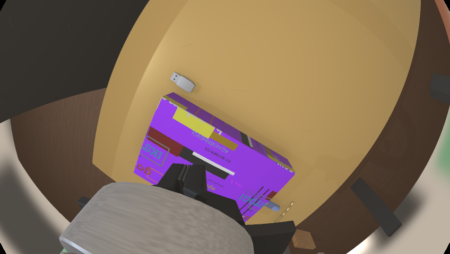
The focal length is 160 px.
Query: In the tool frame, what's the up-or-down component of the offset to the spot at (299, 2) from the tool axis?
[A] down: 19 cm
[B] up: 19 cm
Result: [B]
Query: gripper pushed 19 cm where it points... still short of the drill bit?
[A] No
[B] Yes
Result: [A]
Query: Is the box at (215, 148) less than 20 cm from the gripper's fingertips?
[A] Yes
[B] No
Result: [A]
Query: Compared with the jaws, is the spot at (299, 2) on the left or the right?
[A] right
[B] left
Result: [A]
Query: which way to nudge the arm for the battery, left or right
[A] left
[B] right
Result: [B]
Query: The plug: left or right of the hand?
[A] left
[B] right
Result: [A]
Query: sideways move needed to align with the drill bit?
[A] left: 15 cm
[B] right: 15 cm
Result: [B]
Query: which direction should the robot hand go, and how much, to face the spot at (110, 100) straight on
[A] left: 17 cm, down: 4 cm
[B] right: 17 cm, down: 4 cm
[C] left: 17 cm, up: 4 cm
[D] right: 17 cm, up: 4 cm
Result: [C]
